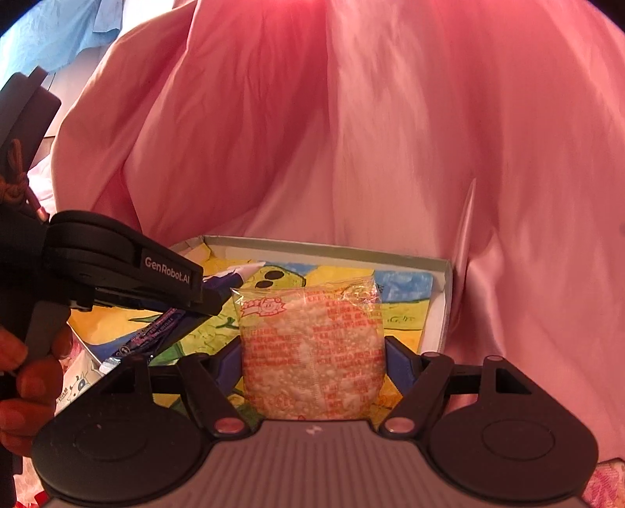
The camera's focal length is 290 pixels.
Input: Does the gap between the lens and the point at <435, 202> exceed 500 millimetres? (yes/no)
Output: No.
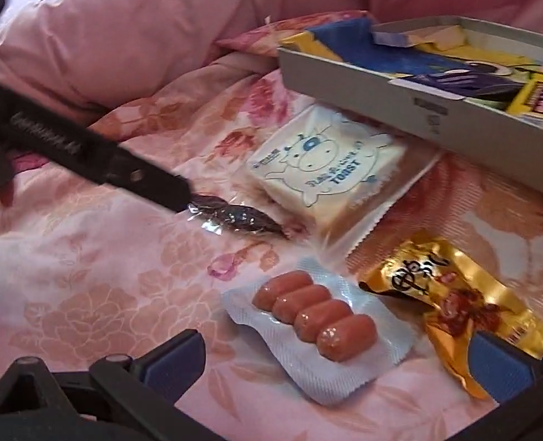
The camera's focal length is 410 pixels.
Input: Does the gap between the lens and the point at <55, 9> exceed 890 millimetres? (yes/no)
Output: No.
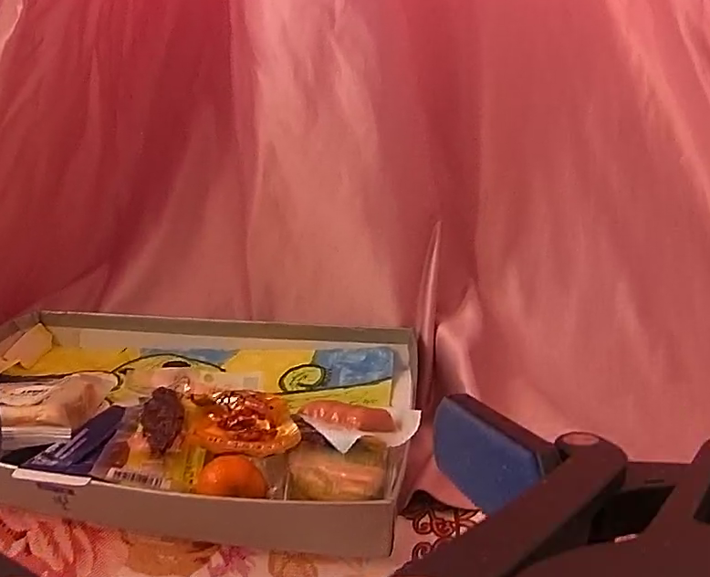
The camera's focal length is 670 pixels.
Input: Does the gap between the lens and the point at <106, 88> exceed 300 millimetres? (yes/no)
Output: Yes.
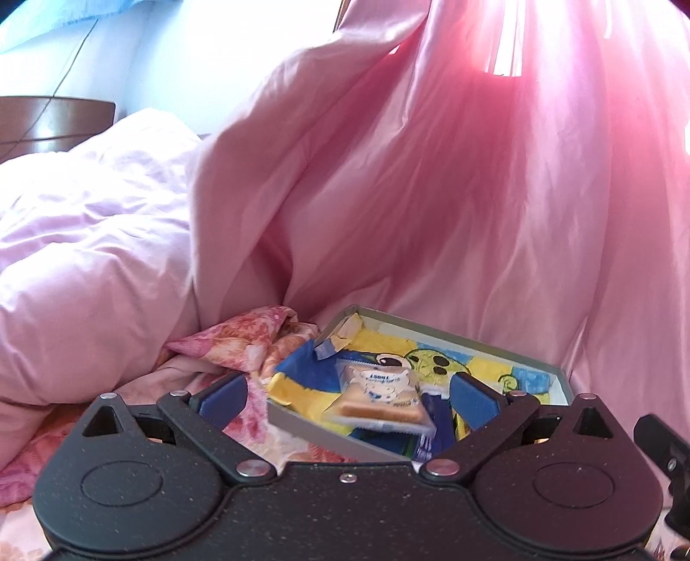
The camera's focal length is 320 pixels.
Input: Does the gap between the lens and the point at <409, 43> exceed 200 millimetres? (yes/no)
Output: Yes.
